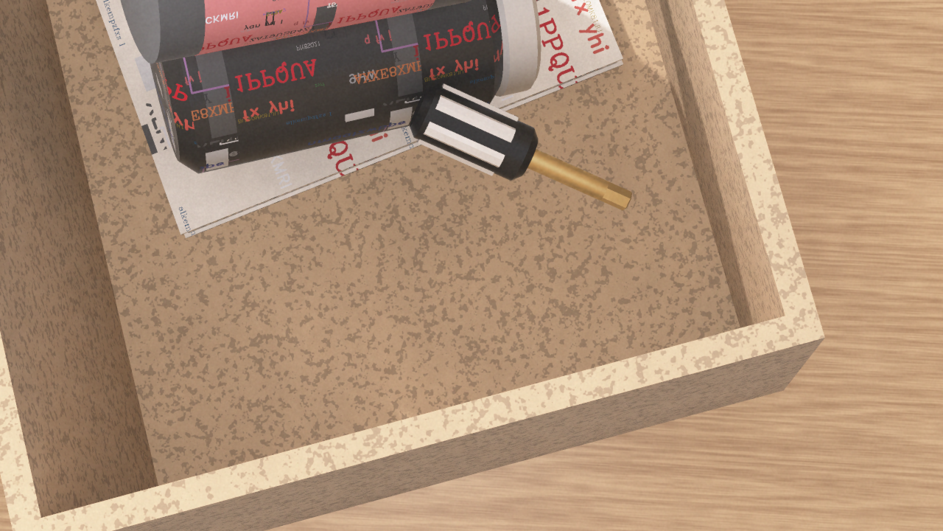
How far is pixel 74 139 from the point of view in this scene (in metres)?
0.790

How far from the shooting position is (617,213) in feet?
2.535

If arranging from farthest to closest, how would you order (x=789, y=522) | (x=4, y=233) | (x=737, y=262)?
(x=789, y=522) > (x=737, y=262) > (x=4, y=233)

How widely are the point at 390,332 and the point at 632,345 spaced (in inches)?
3.82

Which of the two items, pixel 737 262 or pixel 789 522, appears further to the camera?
pixel 789 522

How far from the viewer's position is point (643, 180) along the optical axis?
2.539 ft

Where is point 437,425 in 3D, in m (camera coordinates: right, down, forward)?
(-0.011, 0.050, 0.597)

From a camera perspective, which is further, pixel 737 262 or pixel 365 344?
pixel 365 344

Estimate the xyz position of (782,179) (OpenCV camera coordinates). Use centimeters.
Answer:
(12.5, -3.4, 77.2)

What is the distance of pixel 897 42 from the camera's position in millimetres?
777

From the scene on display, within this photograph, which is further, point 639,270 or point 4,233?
point 639,270

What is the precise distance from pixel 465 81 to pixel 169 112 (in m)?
0.110

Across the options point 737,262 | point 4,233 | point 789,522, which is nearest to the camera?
point 4,233

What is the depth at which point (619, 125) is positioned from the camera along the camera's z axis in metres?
0.778

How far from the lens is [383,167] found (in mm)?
784

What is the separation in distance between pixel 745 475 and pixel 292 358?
0.186 m

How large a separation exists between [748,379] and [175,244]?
9.93 inches

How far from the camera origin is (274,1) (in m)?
0.626

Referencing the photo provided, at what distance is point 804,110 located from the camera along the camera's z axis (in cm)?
77.6

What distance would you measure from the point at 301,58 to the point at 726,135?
0.531ft

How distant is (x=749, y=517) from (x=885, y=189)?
142 millimetres

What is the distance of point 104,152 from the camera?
79.5 centimetres

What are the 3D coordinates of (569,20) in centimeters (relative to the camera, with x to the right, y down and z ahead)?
(3.9, -9.9, 77.7)
